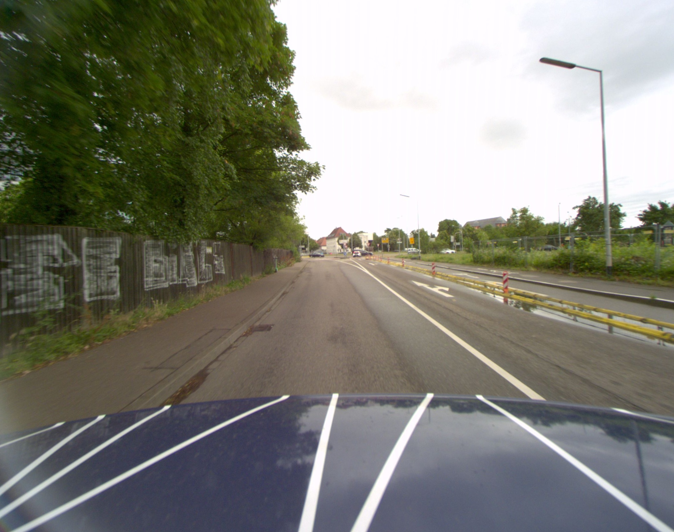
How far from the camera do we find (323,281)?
1628 cm

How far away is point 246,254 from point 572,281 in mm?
15775

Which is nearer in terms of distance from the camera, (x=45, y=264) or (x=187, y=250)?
(x=45, y=264)

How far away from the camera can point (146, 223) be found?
6626mm

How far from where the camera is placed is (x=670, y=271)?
9.51 metres

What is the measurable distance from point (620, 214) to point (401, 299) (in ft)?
206

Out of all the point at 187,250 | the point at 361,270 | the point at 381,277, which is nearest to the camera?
the point at 187,250

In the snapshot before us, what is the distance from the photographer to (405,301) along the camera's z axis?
9065mm

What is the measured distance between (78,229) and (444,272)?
60.1ft

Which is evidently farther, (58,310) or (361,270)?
(361,270)

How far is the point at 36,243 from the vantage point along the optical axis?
4.38 meters

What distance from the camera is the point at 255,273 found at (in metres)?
18.0

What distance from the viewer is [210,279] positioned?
406 inches

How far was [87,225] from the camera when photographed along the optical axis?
5313mm

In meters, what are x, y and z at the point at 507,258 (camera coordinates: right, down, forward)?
(11.48, -0.54, 18.91)

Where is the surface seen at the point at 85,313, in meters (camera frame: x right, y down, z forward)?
(-4.64, 0.86, 5.19)

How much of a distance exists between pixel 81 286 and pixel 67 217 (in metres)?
1.76

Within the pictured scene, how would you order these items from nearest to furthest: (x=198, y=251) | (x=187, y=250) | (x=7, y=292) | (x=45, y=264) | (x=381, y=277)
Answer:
(x=7, y=292) → (x=45, y=264) → (x=187, y=250) → (x=198, y=251) → (x=381, y=277)

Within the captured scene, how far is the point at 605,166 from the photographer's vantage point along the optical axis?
10806mm

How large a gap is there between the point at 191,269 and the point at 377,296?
631 centimetres

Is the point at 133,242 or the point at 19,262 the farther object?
the point at 133,242

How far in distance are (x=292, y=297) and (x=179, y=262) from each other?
412 centimetres

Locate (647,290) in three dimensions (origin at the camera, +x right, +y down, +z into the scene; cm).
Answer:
(1023, 79, 933)
